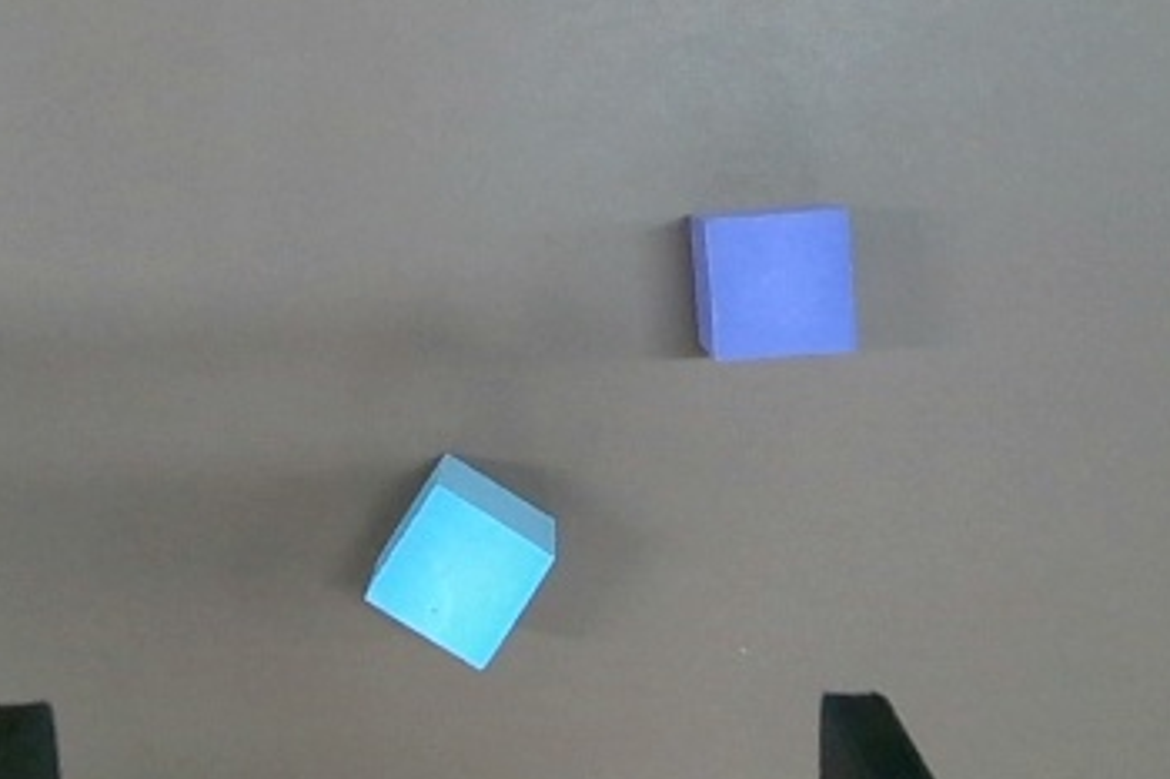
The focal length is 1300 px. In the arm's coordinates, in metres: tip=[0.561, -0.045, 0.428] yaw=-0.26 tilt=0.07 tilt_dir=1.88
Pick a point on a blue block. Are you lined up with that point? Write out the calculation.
Blue block: pixel (469, 553)
Spot straight below the gripper: (527, 322)
Offset right in the image ≈ -0.023 m
Offset up in the image ≈ -0.091 m
Image right, in the arm's axes = (cos(yaw), sin(yaw)) = (cos(-0.26), sin(-0.26)) = (0.966, -0.257)
Image up, in the arm's axes = (-sin(yaw), cos(yaw)) = (0.257, 0.966)
Move = offset right · image right + offset up · image up = -0.023 · (0.966, -0.257) + (-0.091) · (0.257, 0.966) = (-0.046, -0.082) m
Target = tip + move = (0.561, -0.045) + (-0.046, -0.082) = (0.515, -0.127) m
Distance to move = √((-0.046)² + (-0.082)²) = 0.094 m
Lined up (within 0.02 m)? 0.094 ≥ 0.02, so no
